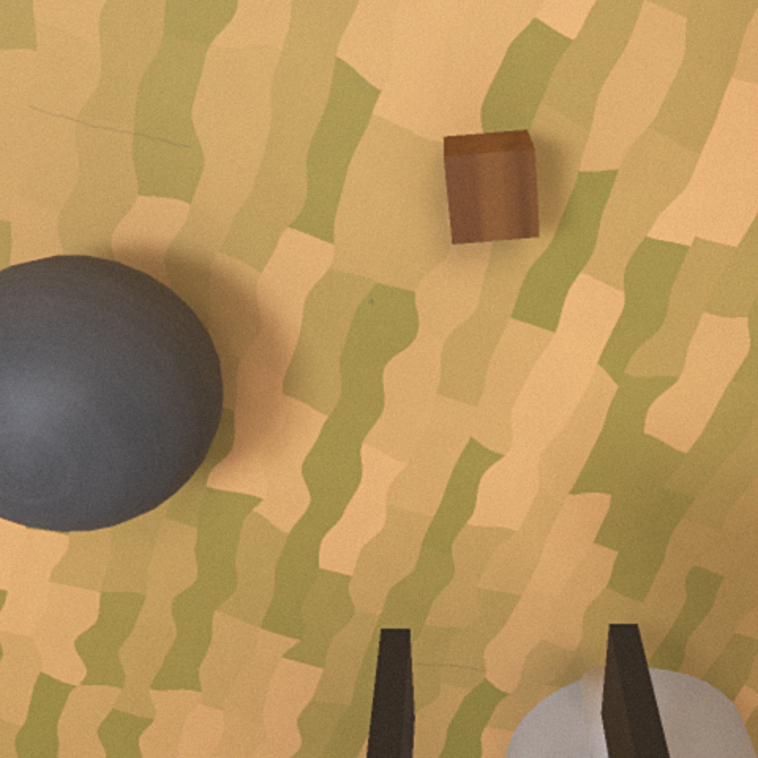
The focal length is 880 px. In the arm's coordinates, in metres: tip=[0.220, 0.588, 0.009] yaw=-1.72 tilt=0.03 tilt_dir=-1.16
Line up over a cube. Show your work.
Cube: pixel (491, 187)
Where the gripper would land: (481, 364)
Gap right in the picture ≈ 0.002 m
Gap up in the picture ≈ 0.050 m
Picture right, in the arm's axes = (cos(yaw), sin(yaw)) = (cos(-1.72), sin(-1.72)) = (-0.149, -0.989)
Picture up, in the arm's axes = (-sin(yaw), cos(yaw)) = (0.989, -0.149)
Move = gap right × picture right + gap up × picture up = 0.002 × (-0.149, -0.989) + 0.050 × (0.989, -0.149) = (0.049, -0.009) m
Goal = tip + move = (0.220, 0.588) + (0.049, -0.009) = (0.269, 0.579) m
Length of the move = √(0.049² + (-0.009)²) = 0.050 m
Lined up before moving (within 0.02 m)? 0.050 ≥ 0.02, so no
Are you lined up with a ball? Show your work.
Ball: pixel (97, 394)
Where the gripper would land: (481, 364)
Gap right in the picture ≈ -0.072 m
Gap up in the picture ≈ 0.022 m (measured in the arm's xy plane; from this camera angle, the point appears below the landing spot)
Picture right, in the arm's axes = (cos(yaw), sin(yaw)) = (cos(-1.72), sin(-1.72)) = (-0.149, -0.989)
Picture up, in the arm's axes = (-sin(yaw), cos(yaw)) = (0.989, -0.149)
Move = gap right × picture right + gap up × picture up = -0.072 × (-0.149, -0.989) + 0.022 × (0.989, -0.149) = (0.032, 0.068) m
Goal = tip + move = (0.220, 0.588) + (0.032, 0.068) = (0.252, 0.656) m
Length of the move = √(0.032² + 0.068²) = 0.075 m
Lined up (within 0.02 m)? 0.075 ≥ 0.02, so no
